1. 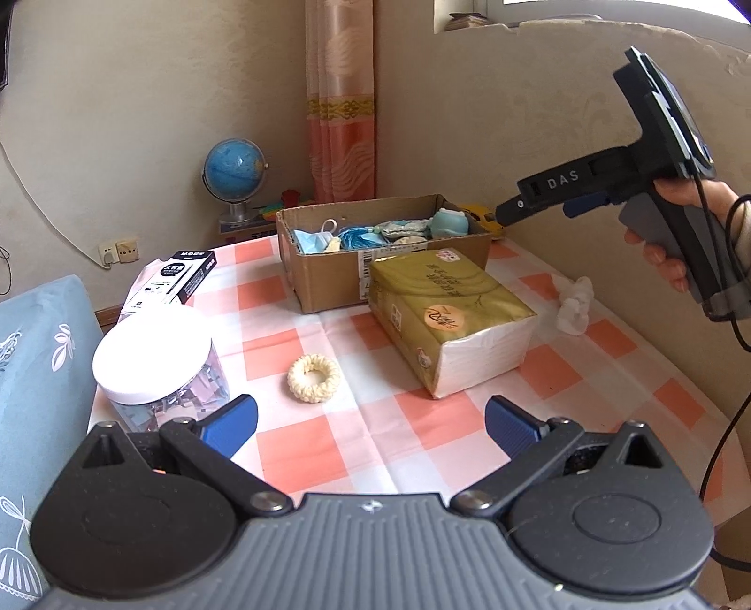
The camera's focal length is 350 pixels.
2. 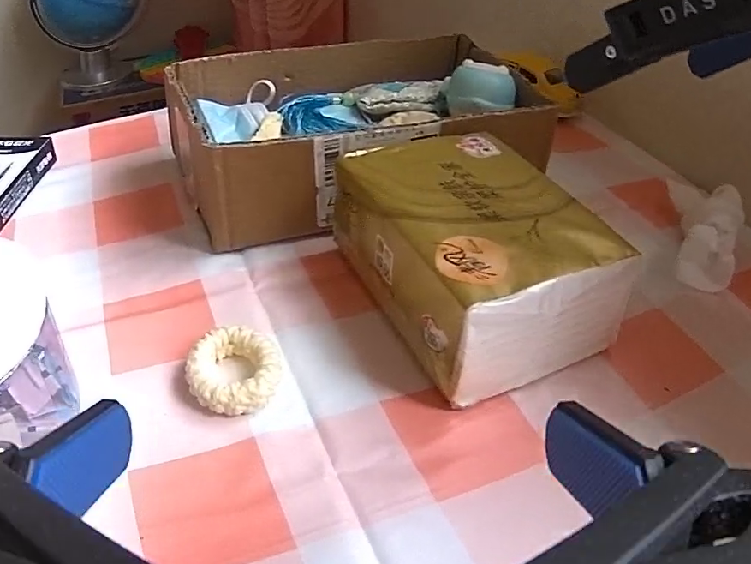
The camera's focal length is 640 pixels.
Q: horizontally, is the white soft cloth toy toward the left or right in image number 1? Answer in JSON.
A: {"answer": "right"}
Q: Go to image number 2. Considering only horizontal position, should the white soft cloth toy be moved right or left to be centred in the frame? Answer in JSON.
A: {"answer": "left"}
